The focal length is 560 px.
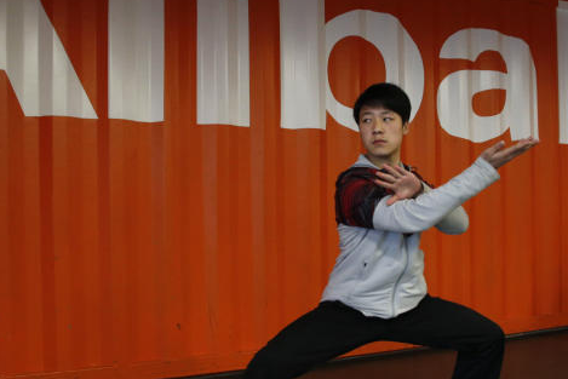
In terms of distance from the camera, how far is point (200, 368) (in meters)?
3.26

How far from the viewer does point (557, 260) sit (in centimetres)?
431

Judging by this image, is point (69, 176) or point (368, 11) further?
point (368, 11)

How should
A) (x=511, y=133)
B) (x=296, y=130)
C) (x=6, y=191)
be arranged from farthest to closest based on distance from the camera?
(x=511, y=133) > (x=296, y=130) > (x=6, y=191)

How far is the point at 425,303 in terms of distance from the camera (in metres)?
2.16

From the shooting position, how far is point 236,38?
343 cm

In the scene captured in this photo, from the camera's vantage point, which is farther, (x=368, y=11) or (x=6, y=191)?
(x=368, y=11)

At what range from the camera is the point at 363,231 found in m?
2.02

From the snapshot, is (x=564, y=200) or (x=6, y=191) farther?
(x=564, y=200)

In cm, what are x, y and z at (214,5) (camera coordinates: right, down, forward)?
(-40, -108, 339)

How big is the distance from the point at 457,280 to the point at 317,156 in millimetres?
1386

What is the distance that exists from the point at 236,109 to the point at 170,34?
1.84 ft

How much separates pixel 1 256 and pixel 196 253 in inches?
39.3

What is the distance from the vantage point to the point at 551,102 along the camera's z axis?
435 cm

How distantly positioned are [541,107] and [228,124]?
2.54 metres

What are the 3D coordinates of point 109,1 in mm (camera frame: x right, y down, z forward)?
(-951, -1027, 3190)

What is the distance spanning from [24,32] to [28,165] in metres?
0.69

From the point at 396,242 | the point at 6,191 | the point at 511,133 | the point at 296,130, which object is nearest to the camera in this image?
the point at 396,242

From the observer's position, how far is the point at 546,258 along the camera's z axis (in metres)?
4.27

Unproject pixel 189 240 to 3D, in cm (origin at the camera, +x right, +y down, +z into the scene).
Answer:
(-54, 30, 328)

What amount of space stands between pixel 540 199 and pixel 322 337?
9.95 feet

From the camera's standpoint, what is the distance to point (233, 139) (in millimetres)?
3395

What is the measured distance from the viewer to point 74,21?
3128 mm
